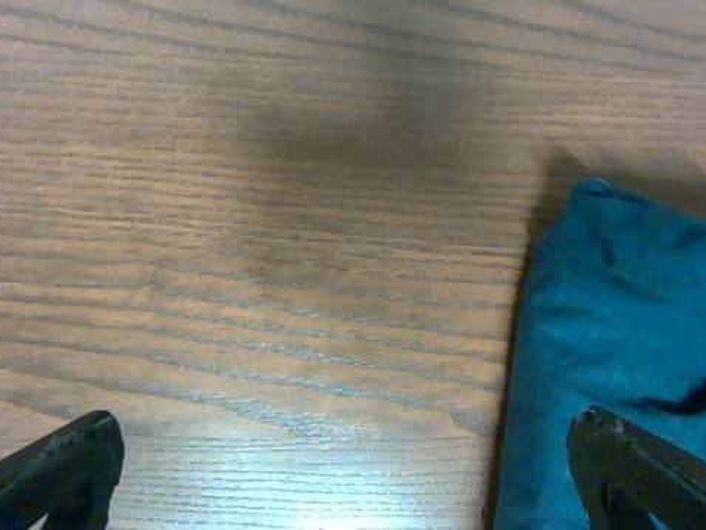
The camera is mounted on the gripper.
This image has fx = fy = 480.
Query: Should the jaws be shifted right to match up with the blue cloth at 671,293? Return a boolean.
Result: true
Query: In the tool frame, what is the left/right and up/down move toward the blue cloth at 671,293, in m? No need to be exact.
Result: Go 0.13 m right and 0.02 m down.
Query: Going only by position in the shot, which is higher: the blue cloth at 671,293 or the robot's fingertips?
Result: In the shot, the blue cloth at 671,293 appears higher than the robot's fingertips.
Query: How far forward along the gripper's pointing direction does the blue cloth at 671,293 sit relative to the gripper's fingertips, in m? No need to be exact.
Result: Close to 0.10 m.
